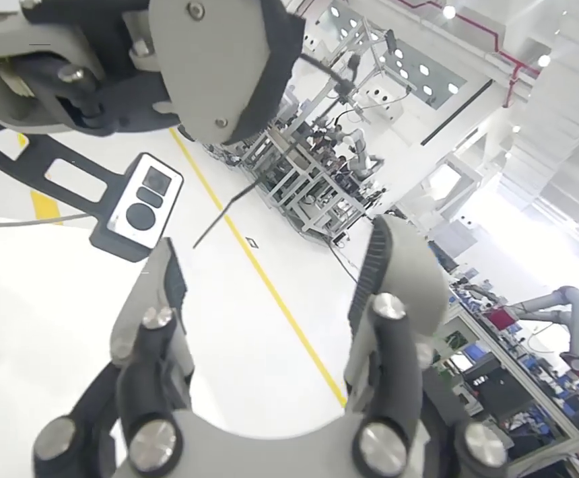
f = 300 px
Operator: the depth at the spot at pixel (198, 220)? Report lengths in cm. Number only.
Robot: 233
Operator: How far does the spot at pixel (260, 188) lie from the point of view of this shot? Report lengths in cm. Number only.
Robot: 412
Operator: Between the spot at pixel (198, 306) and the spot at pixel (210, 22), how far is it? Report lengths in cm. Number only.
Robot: 171
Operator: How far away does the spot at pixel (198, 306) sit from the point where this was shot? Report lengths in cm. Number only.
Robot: 167
